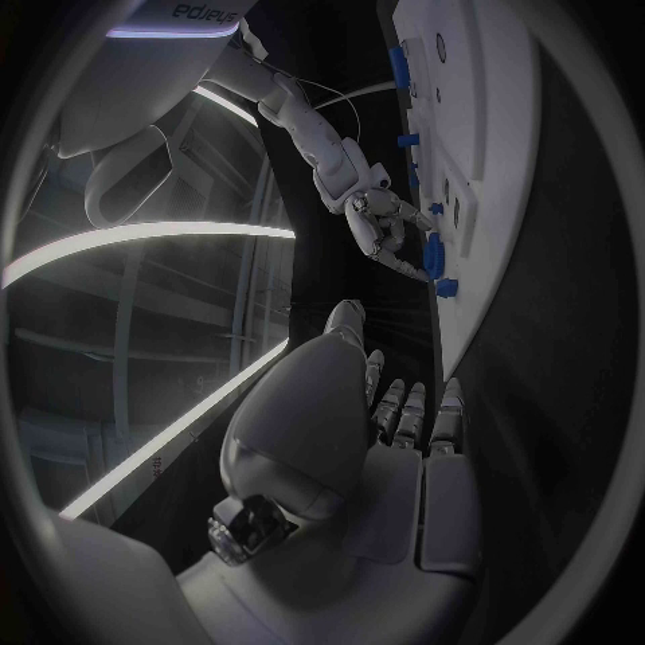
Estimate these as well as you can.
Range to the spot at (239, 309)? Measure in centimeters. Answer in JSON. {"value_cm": 212.7}
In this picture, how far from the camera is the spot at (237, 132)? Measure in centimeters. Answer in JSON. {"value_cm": 213.5}
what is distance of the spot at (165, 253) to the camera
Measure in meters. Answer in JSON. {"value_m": 1.473}
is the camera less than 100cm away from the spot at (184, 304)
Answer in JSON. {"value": false}
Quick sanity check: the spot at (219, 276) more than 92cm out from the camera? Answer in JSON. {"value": true}
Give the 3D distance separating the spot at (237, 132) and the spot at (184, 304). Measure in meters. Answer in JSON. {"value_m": 2.380}
